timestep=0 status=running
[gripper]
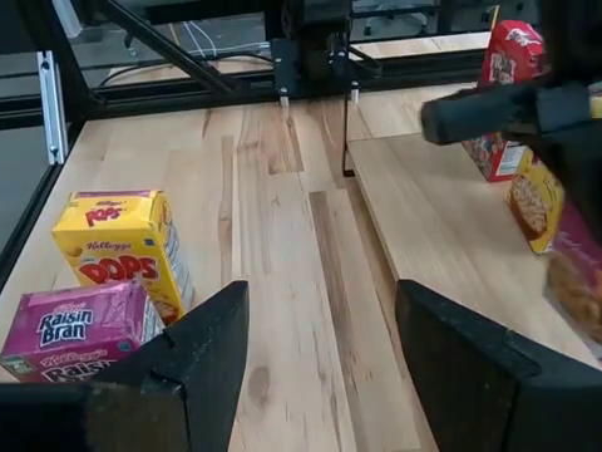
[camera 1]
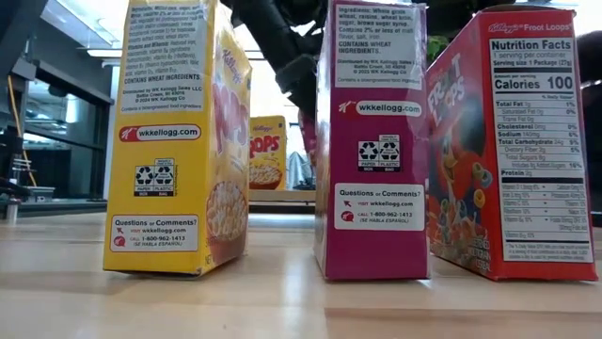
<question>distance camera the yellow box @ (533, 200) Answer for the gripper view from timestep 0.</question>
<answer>33.7 cm</answer>
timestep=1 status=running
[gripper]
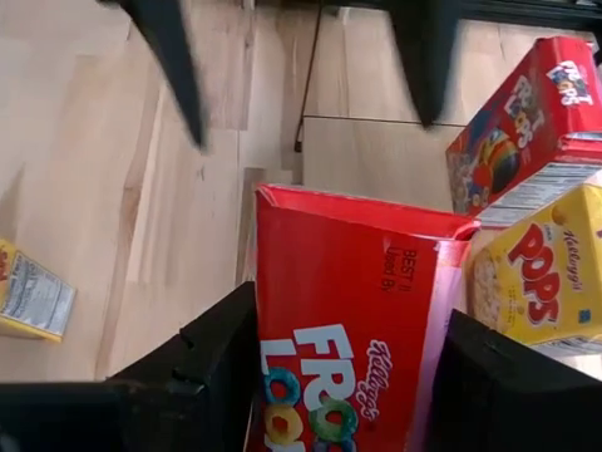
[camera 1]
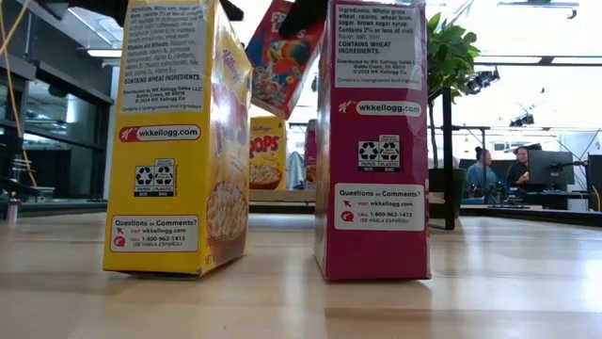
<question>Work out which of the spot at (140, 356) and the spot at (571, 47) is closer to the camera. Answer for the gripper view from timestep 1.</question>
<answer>The spot at (571, 47)</answer>
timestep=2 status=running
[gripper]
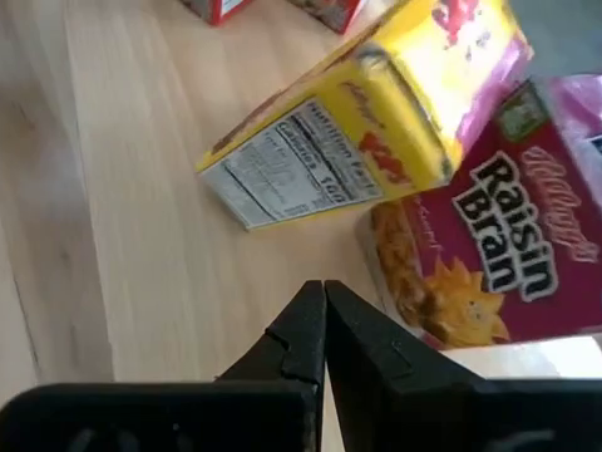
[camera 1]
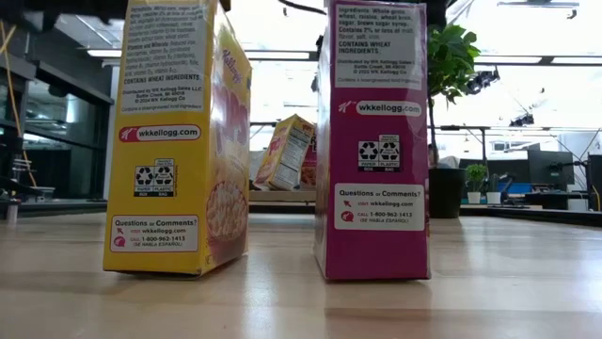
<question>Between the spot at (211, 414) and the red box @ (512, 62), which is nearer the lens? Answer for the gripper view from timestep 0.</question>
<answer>The spot at (211, 414)</answer>
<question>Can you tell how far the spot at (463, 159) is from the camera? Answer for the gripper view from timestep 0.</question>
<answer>43.3 cm</answer>
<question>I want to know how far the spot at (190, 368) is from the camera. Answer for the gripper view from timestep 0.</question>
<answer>6.1 cm</answer>
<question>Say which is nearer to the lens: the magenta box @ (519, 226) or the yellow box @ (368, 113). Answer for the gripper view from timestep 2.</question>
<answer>The yellow box</answer>
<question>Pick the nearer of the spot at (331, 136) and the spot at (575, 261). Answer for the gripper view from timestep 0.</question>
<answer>The spot at (575, 261)</answer>
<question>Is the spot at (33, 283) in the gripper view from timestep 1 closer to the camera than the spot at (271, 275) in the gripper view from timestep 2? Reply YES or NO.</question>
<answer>NO</answer>
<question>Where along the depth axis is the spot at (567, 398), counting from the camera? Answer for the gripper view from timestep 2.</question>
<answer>3.6 cm</answer>
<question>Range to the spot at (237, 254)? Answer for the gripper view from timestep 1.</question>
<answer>34.3 cm</answer>
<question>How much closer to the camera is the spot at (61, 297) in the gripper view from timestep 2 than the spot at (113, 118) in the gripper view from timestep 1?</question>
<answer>16.7 cm</answer>
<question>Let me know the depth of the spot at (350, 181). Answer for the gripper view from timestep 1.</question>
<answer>33.1 cm</answer>
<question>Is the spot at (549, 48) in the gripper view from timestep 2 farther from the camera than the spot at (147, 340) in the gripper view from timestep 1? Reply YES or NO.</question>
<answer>YES</answer>
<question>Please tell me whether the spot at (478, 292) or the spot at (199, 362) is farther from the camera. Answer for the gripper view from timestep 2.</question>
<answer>The spot at (199, 362)</answer>
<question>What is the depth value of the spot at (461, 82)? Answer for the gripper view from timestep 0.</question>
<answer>64.6 cm</answer>
